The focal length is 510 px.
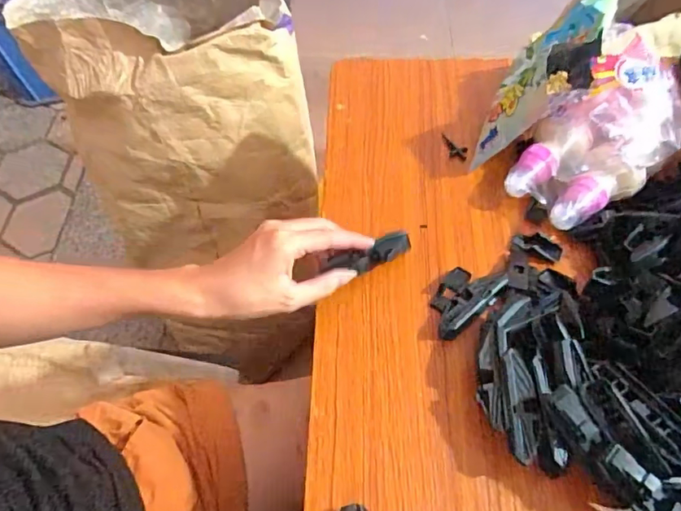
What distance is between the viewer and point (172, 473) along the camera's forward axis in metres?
0.46

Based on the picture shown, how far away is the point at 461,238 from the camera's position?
0.45 meters

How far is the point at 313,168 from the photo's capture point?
78.0 centimetres

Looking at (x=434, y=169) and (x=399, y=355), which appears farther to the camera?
(x=434, y=169)

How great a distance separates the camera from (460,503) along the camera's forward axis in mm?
333

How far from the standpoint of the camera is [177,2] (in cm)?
81.8

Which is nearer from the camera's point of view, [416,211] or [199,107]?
[416,211]

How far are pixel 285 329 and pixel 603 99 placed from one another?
63.2 centimetres

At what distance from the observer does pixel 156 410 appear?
543 millimetres

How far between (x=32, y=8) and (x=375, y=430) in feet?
2.67

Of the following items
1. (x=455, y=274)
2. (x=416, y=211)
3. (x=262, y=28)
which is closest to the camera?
(x=455, y=274)

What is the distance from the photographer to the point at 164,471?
0.46m

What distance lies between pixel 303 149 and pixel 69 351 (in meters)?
0.42

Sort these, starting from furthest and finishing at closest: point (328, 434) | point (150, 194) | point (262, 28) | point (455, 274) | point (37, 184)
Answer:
point (37, 184), point (150, 194), point (262, 28), point (455, 274), point (328, 434)

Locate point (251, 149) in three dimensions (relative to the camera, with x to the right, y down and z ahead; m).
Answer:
(-0.123, -0.147, 0.713)

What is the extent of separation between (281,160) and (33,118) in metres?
1.11

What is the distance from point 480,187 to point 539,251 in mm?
86

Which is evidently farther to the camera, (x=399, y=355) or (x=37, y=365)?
(x=37, y=365)

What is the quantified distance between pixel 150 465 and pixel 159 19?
685 mm

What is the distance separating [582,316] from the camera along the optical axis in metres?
0.37

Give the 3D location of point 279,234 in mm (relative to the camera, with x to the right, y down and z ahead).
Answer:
(-43, -15, 368)

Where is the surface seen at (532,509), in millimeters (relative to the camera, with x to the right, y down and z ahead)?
(127, 167, 328)

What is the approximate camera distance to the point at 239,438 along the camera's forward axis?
0.52 metres
